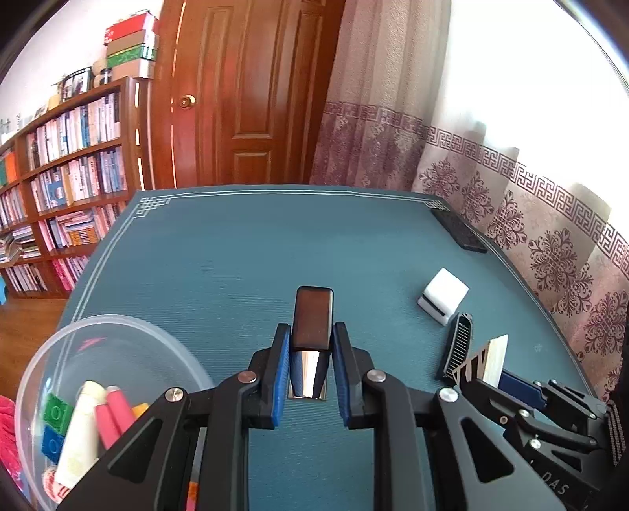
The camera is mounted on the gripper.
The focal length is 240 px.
Q: What is the depth value of the point at [285, 113]?
(1) 93.7 cm
(2) 214.2 cm
(3) 323.7 cm
(4) 141.7 cm
A: 1
Q: Say the depth of the point at [200, 233].
(1) 6.5 cm
(2) 11.1 cm
(3) 32.7 cm
(4) 19.1 cm
A: 3
Q: Which one is closer up, the point at [182, 190] or the point at [149, 380]?
(1) the point at [149, 380]
(2) the point at [182, 190]
A: 1
Q: How far away from the viewer does the point at [179, 183] sit?
(1) 776.0 cm
(2) 100.1 cm
(3) 392.1 cm
(4) 198.1 cm
A: 2
Q: camera to the point at [207, 348] distance pls
(1) 19.5 cm
(2) 9.5 cm
A: 1
Q: What's the range from the camera to the point at [231, 390]?
(1) 7.0 cm
(2) 17.2 cm
(3) 11.0 cm
A: 1
